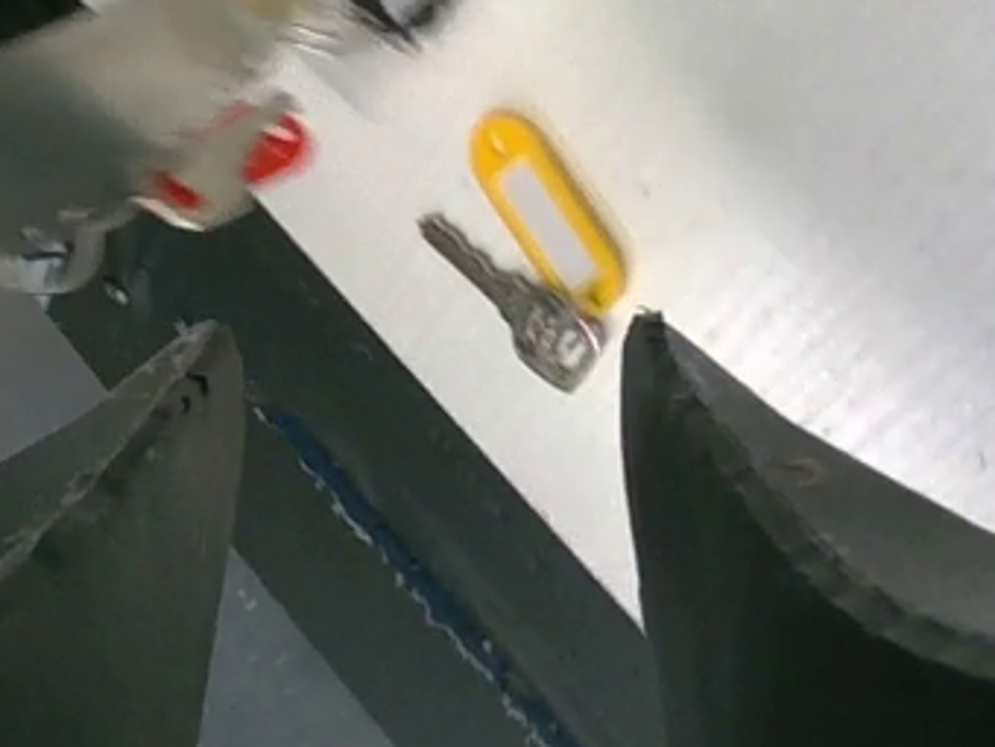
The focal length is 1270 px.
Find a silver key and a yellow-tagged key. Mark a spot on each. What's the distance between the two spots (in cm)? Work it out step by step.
Silver key: at (554, 335), depth ≈ 28.5 cm
Yellow-tagged key: at (563, 238), depth ≈ 27.4 cm
Difference across the image ≈ 2.2 cm
Depth difference = 28.5 − 27.4 = 1.1 cm
Total distance = √(difference across the image² + depth difference²) = √(2.2² + 1.1²) = 2.5 cm
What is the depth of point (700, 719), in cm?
10.0
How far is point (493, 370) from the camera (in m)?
0.304
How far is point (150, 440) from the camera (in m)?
0.101
